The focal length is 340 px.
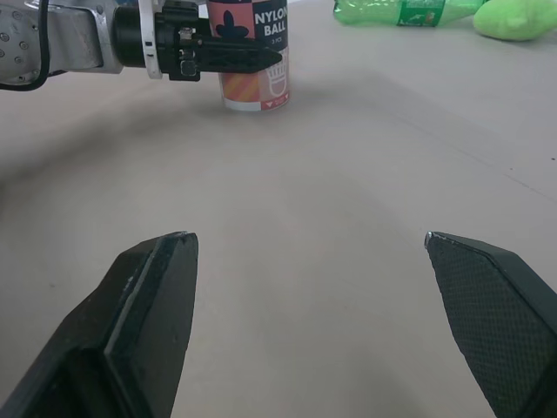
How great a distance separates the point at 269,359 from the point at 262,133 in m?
0.21

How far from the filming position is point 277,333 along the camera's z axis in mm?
158

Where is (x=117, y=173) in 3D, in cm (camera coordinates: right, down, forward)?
(-12.8, -3.0, 26.8)

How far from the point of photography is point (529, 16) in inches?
16.74

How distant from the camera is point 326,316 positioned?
0.16 m

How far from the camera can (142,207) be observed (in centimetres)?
23.2

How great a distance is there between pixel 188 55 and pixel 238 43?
43mm

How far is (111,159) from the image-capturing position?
0.28m

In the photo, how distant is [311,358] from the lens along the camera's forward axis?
14.7 centimetres

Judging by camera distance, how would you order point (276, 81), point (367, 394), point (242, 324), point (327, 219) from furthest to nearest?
point (276, 81) > point (327, 219) > point (242, 324) > point (367, 394)

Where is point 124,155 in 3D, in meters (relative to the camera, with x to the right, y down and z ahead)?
(-0.131, -0.048, 0.288)

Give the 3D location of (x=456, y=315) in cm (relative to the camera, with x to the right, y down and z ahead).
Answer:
(4.6, 2.7, 8.6)

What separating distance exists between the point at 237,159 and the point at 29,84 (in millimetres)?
179

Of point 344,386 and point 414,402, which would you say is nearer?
point 414,402

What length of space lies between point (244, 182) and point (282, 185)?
2.8 centimetres

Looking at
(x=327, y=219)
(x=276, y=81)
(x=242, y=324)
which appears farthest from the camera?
(x=276, y=81)

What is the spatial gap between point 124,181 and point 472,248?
0.24 meters

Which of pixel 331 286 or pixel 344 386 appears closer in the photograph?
pixel 344 386

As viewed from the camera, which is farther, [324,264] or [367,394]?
[324,264]

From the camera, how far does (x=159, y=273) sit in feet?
0.23

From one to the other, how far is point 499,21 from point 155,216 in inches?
19.86

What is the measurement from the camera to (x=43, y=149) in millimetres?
305

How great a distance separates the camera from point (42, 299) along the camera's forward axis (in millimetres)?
180
